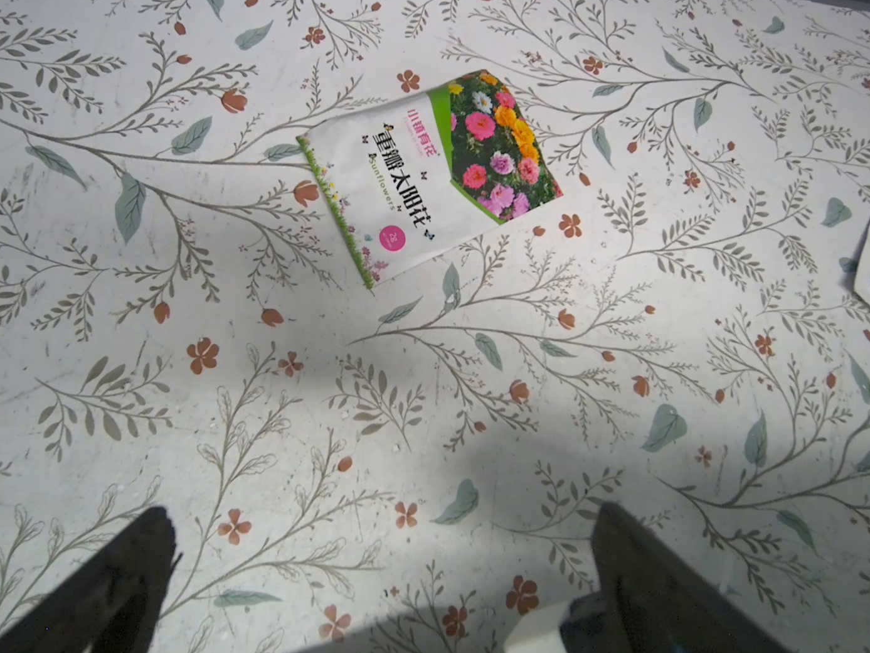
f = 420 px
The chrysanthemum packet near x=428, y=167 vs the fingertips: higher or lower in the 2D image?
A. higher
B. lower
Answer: A. higher
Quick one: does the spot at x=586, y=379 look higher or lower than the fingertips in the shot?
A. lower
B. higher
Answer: B. higher
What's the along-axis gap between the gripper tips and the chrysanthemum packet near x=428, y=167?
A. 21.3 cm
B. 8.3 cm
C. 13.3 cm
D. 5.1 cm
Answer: A. 21.3 cm
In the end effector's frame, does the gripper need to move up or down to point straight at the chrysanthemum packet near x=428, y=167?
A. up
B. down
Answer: A. up
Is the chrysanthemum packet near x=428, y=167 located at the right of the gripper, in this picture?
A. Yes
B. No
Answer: A. Yes
